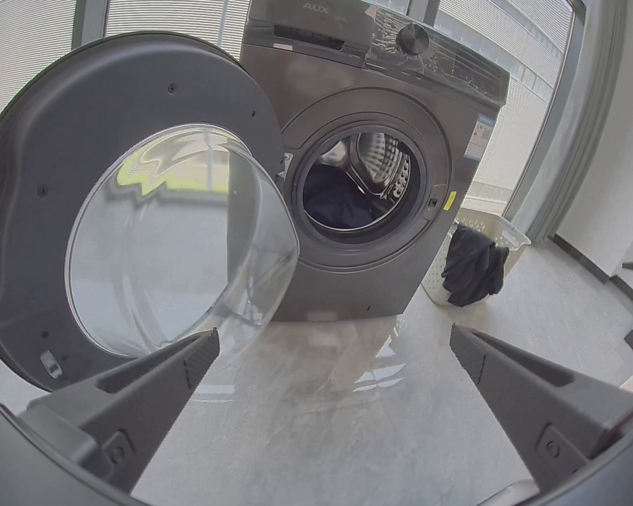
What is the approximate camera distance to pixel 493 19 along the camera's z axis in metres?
0.797

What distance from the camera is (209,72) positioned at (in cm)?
18.2

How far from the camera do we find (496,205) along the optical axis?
182.3 cm

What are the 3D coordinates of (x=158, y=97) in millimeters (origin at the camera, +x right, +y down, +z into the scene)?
(-132, -120, 155)

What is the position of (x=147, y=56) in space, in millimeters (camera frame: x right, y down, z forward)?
(-131, -140, 126)

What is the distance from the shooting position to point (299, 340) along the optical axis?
74.6cm

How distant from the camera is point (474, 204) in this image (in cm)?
176.4

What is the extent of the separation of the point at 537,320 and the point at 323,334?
1.065m

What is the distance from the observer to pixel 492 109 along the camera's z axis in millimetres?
428

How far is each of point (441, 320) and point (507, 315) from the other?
1.294 feet

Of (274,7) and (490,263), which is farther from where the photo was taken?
(490,263)

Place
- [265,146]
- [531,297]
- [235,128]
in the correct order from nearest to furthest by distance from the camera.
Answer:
[235,128] → [265,146] → [531,297]

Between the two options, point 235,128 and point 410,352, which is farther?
point 410,352

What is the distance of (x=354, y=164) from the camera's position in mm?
778

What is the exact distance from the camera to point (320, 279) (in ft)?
2.205

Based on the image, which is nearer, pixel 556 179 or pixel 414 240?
pixel 414 240

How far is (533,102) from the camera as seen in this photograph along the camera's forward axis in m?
1.179

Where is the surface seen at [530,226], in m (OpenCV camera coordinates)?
(1.707, -0.146, 1.570)

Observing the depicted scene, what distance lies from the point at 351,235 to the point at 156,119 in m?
0.557

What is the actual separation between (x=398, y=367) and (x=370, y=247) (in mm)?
394

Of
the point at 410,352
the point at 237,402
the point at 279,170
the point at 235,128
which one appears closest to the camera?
the point at 235,128

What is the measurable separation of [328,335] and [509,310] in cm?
89.8

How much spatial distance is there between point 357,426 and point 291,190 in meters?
0.594
